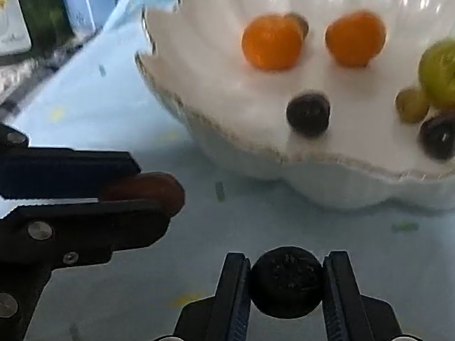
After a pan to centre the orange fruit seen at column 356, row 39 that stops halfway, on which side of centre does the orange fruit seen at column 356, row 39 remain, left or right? right
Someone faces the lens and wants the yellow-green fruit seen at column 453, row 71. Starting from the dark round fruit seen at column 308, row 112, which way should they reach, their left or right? left
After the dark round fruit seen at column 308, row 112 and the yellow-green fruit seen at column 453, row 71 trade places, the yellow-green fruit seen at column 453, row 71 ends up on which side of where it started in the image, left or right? left
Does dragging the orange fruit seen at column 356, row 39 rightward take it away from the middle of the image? yes
